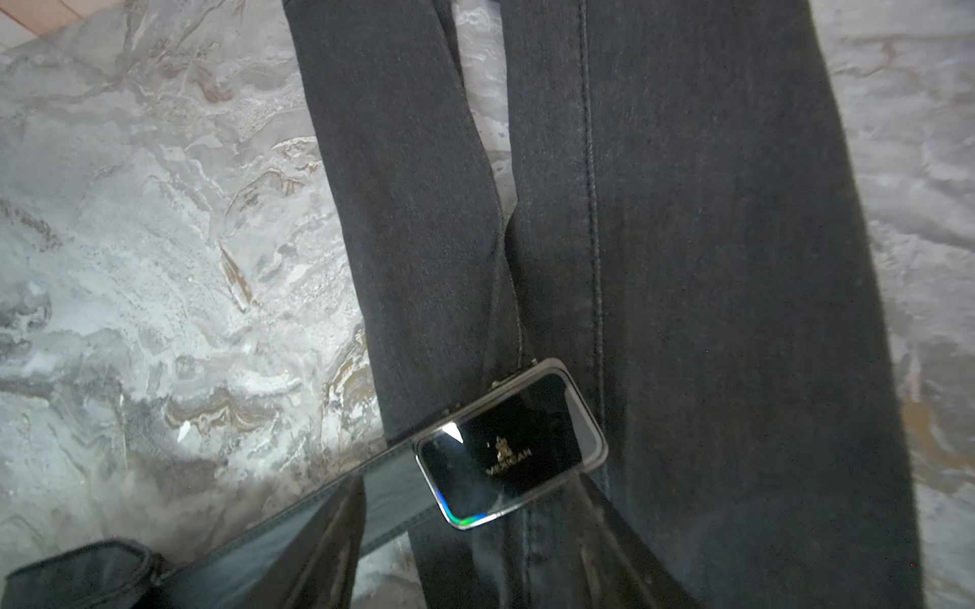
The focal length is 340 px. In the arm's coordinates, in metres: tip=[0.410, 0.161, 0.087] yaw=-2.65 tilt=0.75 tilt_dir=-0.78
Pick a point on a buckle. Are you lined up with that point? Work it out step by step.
Buckle: at (506, 451)
Where the gripper would land if lowered vertically: (498, 465)
Offset right in the picture ≈ 0.002 m
Offset up in the picture ≈ 0.004 m
Picture right, in the arm's axes = (cos(yaw), sin(yaw)) = (cos(-2.65), sin(-2.65)) = (-0.882, -0.472)
Picture up, in the arm's axes = (-sin(yaw), cos(yaw)) = (0.472, -0.882)
Move = offset right * picture right + offset up * picture up = 0.002 * (-0.882, -0.472) + 0.004 * (0.472, -0.882) = (0.000, -0.004) m
Target = tip + move = (0.410, 0.161) + (0.000, -0.004) = (0.410, 0.157) m
Distance to move = sqrt(0.000^2 + (-0.004)^2) = 0.004 m
Lined up (within 0.02 m)? 0.004 < 0.02, so yes
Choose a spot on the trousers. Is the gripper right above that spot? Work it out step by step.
Trousers: at (675, 267)
Where the gripper would land if lowered vertically: (498, 465)
Offset right in the picture ≈ 0.073 m
Offset up in the picture ≈ 0.073 m
Picture right, in the arm's axes = (cos(yaw), sin(yaw)) = (cos(-2.65), sin(-2.65)) = (-0.882, -0.472)
Picture up, in the arm's axes = (-sin(yaw), cos(yaw)) = (0.472, -0.882)
Move = offset right * picture right + offset up * picture up = 0.073 * (-0.882, -0.472) + 0.073 * (0.472, -0.882) = (-0.030, -0.099) m
Target = tip + move = (0.410, 0.161) + (-0.030, -0.099) = (0.380, 0.062) m
Distance to move = sqrt((-0.030)^2 + (-0.099)^2) = 0.103 m
Lined up (within 0.02 m)? 0.103 >= 0.02, so no
